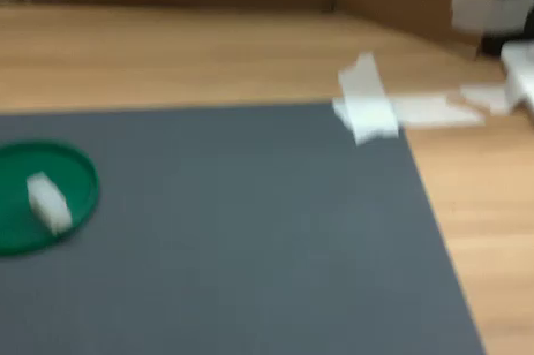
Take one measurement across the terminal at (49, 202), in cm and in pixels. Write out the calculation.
Actual size ≈ 1.8 cm
Edges: (35, 213), (62, 193)
Apparent size = √((62 - 35)² + (213 - 193)²) = 34 px
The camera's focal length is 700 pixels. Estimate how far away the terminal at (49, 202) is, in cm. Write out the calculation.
Depth = focal length × actual size / apparent size = 700 × 1.8 / 34 = 37.1 cm
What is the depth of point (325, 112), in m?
0.477
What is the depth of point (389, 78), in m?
0.508
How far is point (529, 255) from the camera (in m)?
0.394
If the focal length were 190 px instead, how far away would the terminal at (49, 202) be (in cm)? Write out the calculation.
Depth = focal length × actual size / apparent size = 190 × 1.8 / 34 = 10.1 cm
